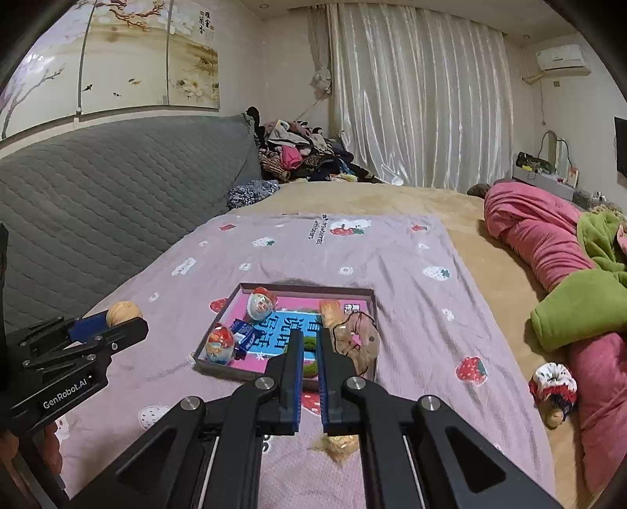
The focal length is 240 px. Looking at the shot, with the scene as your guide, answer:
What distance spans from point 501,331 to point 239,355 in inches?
20.84

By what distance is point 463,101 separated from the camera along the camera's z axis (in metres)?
1.741

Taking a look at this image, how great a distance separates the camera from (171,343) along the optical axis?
421 mm

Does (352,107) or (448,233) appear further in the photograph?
(352,107)

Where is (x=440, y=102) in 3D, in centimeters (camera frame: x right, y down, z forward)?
(139.3, -184.6, 181.9)

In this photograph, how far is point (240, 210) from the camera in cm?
119.2

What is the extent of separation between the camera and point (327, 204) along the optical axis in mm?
1132

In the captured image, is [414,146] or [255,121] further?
[414,146]

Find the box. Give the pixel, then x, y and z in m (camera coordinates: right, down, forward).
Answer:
(306,288), at (-0.011, 0.034, 0.528)

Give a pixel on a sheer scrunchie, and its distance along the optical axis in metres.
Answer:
(354, 340), 0.369 metres

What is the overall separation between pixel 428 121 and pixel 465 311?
8.122ft

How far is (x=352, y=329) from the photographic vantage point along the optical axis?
1.223 feet

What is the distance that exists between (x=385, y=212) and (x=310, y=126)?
191.4 cm

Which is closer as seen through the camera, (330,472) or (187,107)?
(330,472)

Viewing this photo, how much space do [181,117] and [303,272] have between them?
1191 millimetres

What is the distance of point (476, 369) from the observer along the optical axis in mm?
312

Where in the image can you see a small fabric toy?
(553, 386)

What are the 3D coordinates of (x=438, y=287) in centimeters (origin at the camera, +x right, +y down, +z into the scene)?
(30.2, 3.3, 51.7)

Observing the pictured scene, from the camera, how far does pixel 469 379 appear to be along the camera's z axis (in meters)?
0.301

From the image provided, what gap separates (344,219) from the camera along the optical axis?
911mm
